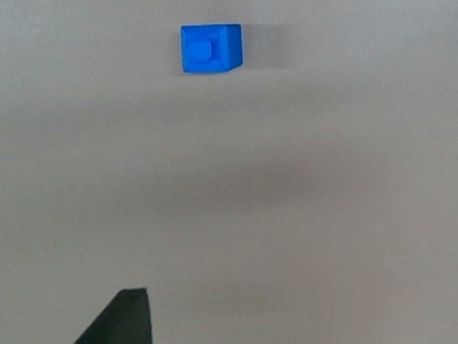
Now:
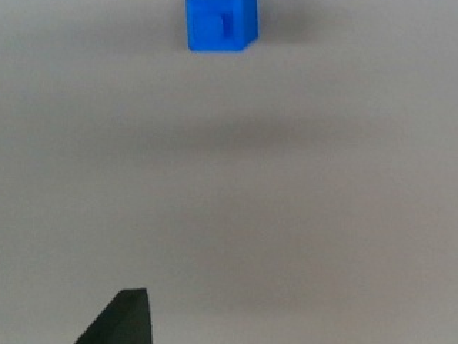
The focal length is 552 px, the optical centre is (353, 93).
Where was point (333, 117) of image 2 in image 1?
[308, 131]
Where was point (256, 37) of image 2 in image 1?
[240, 63]
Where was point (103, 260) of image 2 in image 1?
[105, 268]
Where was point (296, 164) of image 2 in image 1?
[277, 174]
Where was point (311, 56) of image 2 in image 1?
[288, 78]
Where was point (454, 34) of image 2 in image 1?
[410, 56]
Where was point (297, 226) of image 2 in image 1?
[279, 230]
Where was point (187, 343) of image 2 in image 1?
out of view
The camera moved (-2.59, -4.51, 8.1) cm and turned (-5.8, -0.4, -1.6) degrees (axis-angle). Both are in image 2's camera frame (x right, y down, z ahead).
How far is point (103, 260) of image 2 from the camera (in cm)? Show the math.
Match in image 1: (105, 268)
Lens distortion: small
With the camera's turn undone = (105, 268) rotated by (5.8, 0.4, 1.6) degrees = (112, 201)
Shift in y = 201 - 260 = -59 px
Pixels from centre = 201 - 93 = 108 px
Depth = (focal length * move down - pixels from centre * move ahead) / shift = (552 * (-4.51) - 108 * 8.1) / (-59) = (-2489.52 - 874.8) / (-59) = -3364.32 / (-59) = 57.0 cm
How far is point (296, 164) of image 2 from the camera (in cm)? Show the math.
Match in image 1: (277, 174)
Lens distortion: small
With the camera's turn undone = (277, 174) rotated by (5.8, 0.4, 1.6) degrees = (280, 115)
Shift in y = 115 - 164 = -49 px
Pixels from centre = 115 - 93 = 22 px
Depth = (focal length * move down - pixels from centre * move ahead) / shift = (552 * (-4.51) - 22 * 8.1) / (-49) = (-2489.52 - 178.2) / (-49) = -2667.72 / (-49) = 54.4 cm
